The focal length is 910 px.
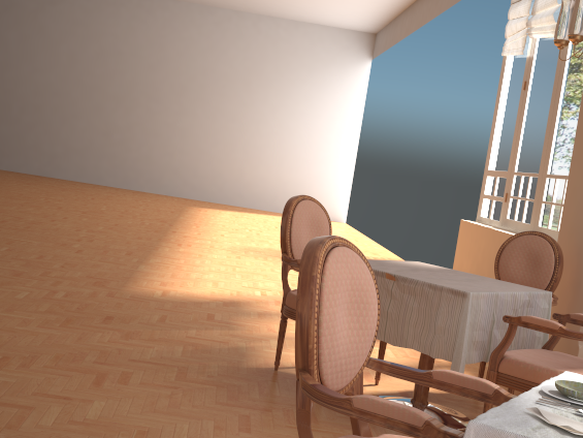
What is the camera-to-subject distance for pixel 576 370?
381 centimetres

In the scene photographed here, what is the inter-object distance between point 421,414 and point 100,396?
224cm

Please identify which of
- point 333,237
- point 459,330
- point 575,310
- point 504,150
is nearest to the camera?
point 333,237

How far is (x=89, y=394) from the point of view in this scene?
387cm

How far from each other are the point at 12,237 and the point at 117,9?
1111 cm

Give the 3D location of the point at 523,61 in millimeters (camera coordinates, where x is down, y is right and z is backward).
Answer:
(-1421, 2095, -8245)

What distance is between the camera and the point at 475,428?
1.71m

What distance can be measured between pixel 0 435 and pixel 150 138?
15959 millimetres

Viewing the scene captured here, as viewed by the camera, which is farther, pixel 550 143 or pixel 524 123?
pixel 524 123

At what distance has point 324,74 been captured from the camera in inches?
747

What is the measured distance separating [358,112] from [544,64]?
1149 cm

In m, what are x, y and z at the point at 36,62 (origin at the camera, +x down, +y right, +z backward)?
(-3.20, -5.22, -18.60)

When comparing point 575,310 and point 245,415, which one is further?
point 575,310

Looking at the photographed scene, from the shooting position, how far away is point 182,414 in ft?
12.4

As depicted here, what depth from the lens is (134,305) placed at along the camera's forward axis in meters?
6.06

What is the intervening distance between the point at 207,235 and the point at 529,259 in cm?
715

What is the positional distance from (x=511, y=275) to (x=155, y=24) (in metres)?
14.8

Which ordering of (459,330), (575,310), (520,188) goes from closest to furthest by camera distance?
(459,330), (575,310), (520,188)

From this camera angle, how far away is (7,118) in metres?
18.6

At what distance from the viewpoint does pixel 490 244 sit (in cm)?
788

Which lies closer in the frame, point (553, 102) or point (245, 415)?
point (245, 415)

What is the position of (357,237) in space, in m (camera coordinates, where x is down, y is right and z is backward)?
(0.31, 1.13, -15.72)

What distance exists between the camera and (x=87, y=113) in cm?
1874
